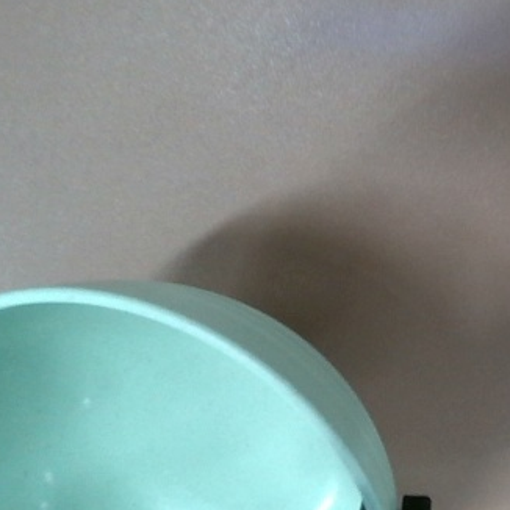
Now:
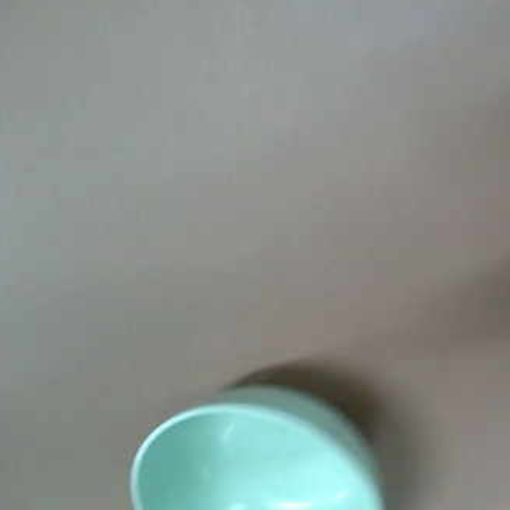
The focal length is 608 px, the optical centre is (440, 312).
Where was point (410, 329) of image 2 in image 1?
[435, 134]
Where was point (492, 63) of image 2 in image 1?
out of view
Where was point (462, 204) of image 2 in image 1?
out of view
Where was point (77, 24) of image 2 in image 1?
out of view
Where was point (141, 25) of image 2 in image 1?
out of view
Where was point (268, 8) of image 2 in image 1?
out of view
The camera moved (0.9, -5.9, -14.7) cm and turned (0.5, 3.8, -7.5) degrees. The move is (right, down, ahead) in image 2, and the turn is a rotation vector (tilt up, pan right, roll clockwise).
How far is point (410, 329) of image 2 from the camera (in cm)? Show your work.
Same point in image 1: (435, 134)
Lens distortion: small
With the camera's turn undone = (435, 134) rotated by (-0.5, -3.8, 7.5) degrees = (418, 138)
Disparity in y = 138 − 329 = -191 px
Pixels from centre = 138 − 312 = -174 px
Depth = (focal length × move down − pixels from centre × move ahead) ÷ disparity = (608 × (-5.9) − (-174) × (-14.7)) ÷ (-191) = (-3587.2 − 2557.8) ÷ (-191) = -6145 ÷ (-191) = 32.2 cm
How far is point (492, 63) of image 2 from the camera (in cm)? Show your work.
Same point in image 1: out of view, so can't triangulate
Estimated depth ≈ 26.5 cm
